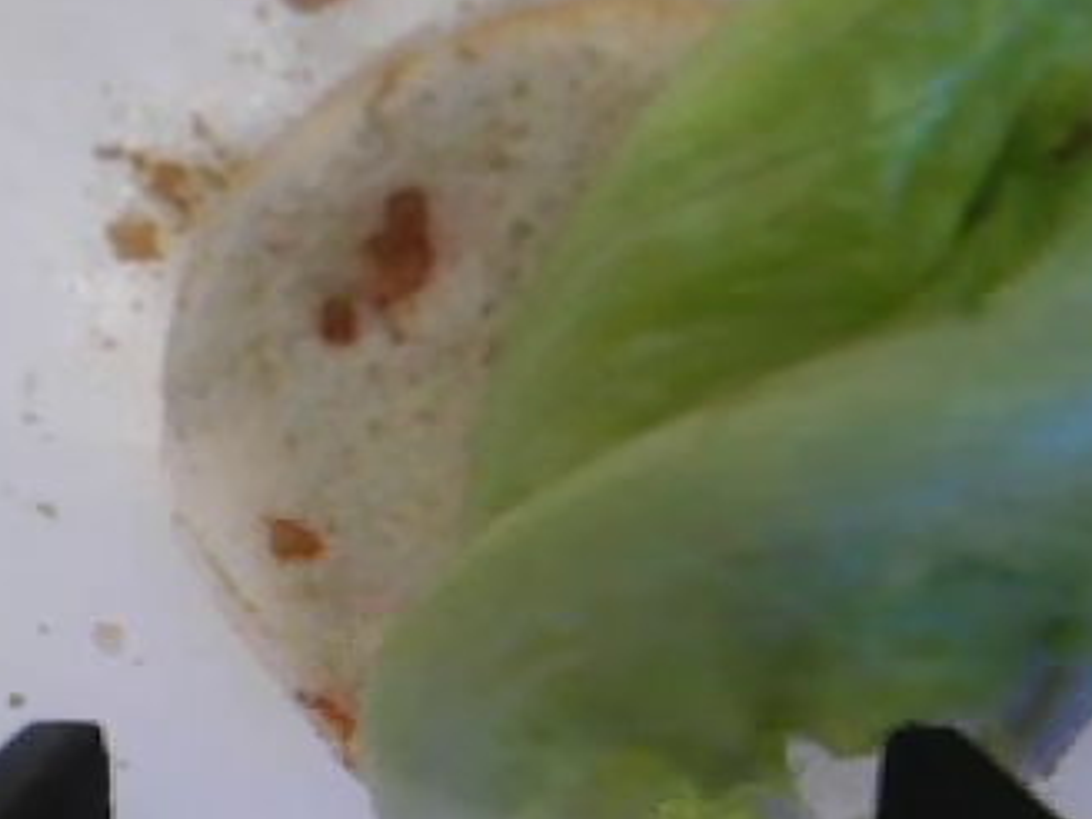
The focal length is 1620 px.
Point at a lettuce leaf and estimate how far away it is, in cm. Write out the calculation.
Location: (797, 184)
Edge pixels: (712, 37), (937, 264)
Apparent size = sqrt((937 - 712)^2 + (264 - 37)^2) = 320 px
Real size ≈ 2.4 cm
Depth = focal length * real size / apparent size = 1620 * 2.4 / 320 = 12.2 cm
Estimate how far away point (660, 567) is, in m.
0.131
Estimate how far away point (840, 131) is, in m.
0.116
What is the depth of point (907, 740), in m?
0.115
